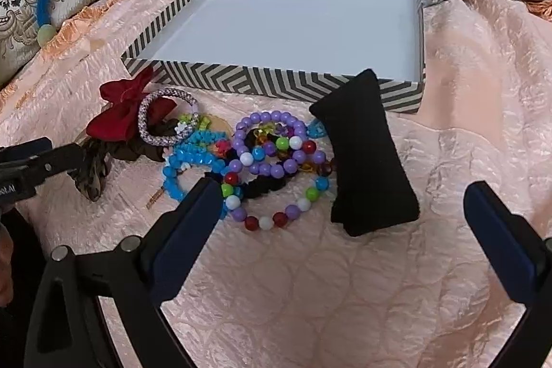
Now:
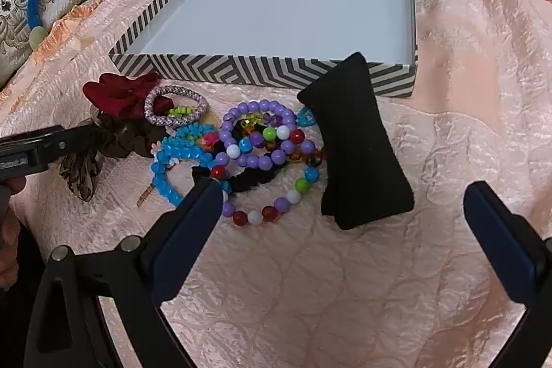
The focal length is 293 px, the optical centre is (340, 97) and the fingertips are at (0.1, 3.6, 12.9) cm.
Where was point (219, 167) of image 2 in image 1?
[232, 174]
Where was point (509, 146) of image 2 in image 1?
[510, 162]
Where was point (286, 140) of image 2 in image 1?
[298, 150]
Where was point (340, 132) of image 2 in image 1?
[351, 144]
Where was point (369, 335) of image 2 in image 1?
[374, 338]
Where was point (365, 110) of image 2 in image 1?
[375, 124]
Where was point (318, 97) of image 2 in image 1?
[329, 110]
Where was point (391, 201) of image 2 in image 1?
[398, 209]
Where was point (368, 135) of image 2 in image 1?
[377, 147]
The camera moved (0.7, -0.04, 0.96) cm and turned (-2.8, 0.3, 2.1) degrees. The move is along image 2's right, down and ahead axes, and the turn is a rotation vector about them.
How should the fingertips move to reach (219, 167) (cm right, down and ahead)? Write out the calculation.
Same point in image 1: (232, 174)
Lens distortion: too large to triangulate
Estimated depth ≈ 17.0 cm
Right of the camera ≈ -7.7 cm
Down from the camera ≈ 4.4 cm
From the fingertips = (right, down, depth) - fingertips = (-7.7, 4.4, 17.0) - (0.1, 3.6, 12.9) = (-7.8, 0.8, 4.1) cm
Between the fingers? no
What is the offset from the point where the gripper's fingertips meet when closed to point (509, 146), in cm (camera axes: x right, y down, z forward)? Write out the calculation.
Same point in image 1: (510, 162)
Lens distortion: too large to triangulate
Estimated depth ≈ 19.0 cm
Right of the camera ≈ 12.5 cm
Down from the camera ≈ 3.6 cm
From the fingertips = (right, down, depth) - fingertips = (12.5, 3.6, 19.0) - (0.1, 3.6, 12.9) = (12.4, 0.0, 6.1) cm
Between the fingers? no
